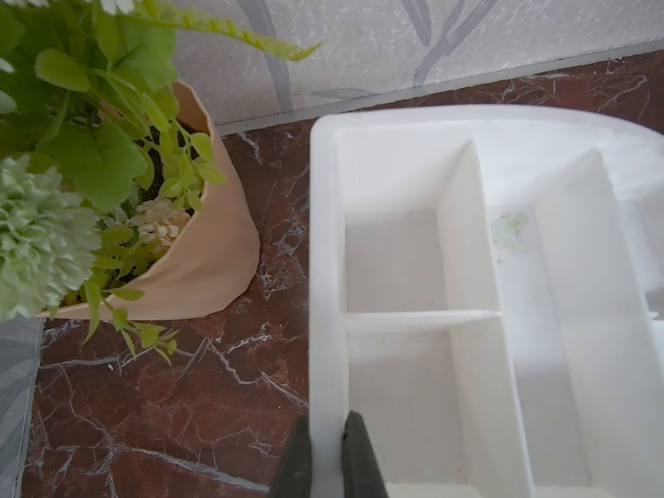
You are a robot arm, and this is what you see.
**how far do the fingers have to go forward to get to the potted plant**
Looks like 2.3 inches.

**which direction should the robot hand go, and how much, to face the potted plant straight on**
About 4.1 inches left and 2.1 inches up.

**Determine the axial distance between the fingertips and the white organizer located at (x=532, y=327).**
2.4 inches forward.

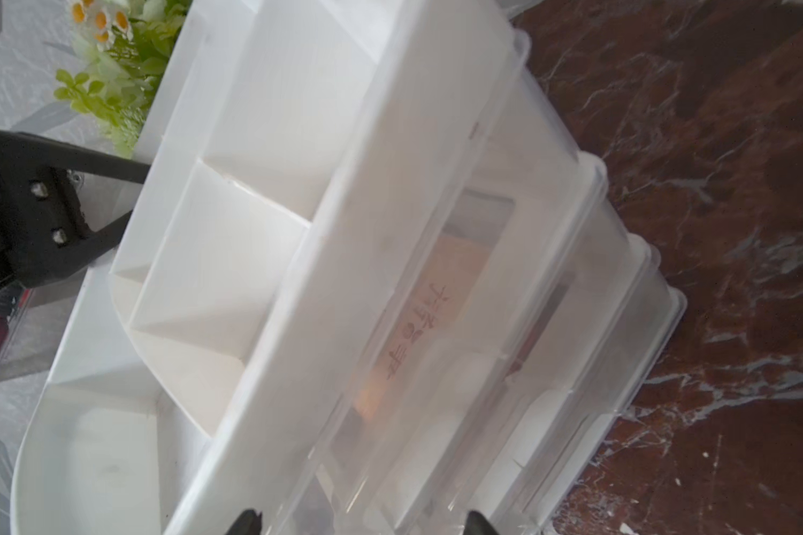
**how far do the fingers have to go forward to get to the white organizer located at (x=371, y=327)**
Looks like 1.0 inches.

**which direction should the robot hand go, and how much, to face the white organizer straight on**
About 0.1 inches right and 1.7 inches up.

